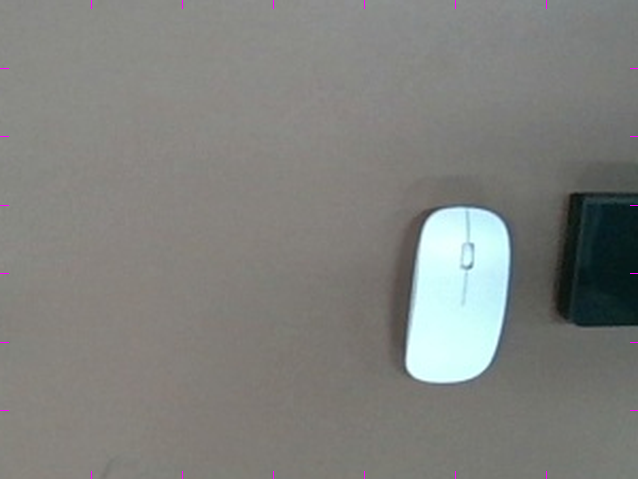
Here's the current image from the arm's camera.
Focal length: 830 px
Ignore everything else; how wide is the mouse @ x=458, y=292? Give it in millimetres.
60 millimeters

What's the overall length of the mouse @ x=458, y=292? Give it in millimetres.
110 millimeters

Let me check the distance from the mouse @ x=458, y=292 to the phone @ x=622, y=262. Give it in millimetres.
114 millimeters

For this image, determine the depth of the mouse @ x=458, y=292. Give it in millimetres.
492 millimeters

